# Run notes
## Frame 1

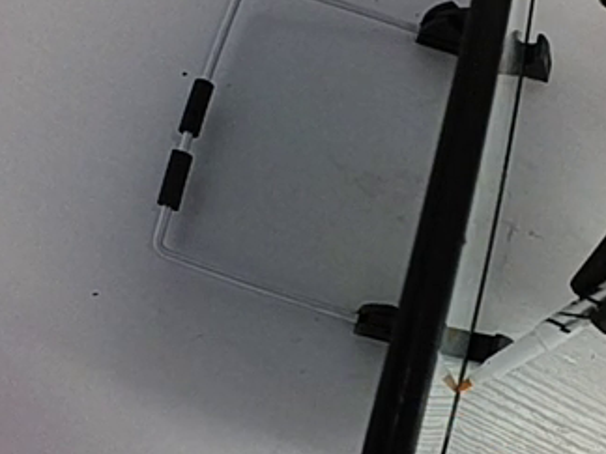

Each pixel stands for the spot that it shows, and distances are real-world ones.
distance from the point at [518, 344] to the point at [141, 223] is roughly 17.9 cm
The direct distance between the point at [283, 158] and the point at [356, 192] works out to 3.9 cm.
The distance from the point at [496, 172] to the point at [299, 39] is 12.4 cm.
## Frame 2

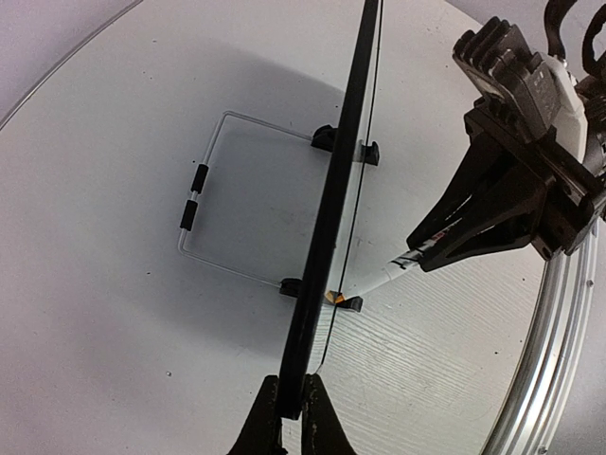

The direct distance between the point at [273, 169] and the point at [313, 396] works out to 26.6 cm.
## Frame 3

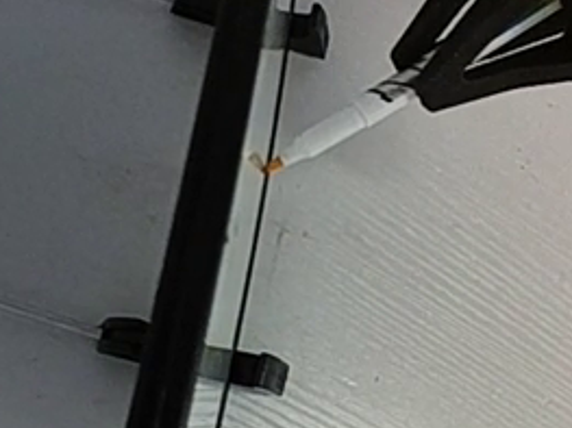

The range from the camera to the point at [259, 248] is 31.2 cm.
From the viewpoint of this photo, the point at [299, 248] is 31.8 cm away.
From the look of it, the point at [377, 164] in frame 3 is 34.2 cm from the camera.
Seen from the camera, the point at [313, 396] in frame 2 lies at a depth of 7.7 cm.
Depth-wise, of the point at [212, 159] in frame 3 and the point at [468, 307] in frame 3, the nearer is the point at [212, 159] in frame 3.
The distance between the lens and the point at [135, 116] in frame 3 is 31.0 cm.
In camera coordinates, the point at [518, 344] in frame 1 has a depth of 22.0 cm.
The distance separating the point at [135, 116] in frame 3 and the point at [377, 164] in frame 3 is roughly 11.3 cm.
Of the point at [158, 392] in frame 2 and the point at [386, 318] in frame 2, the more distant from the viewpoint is the point at [386, 318] in frame 2.
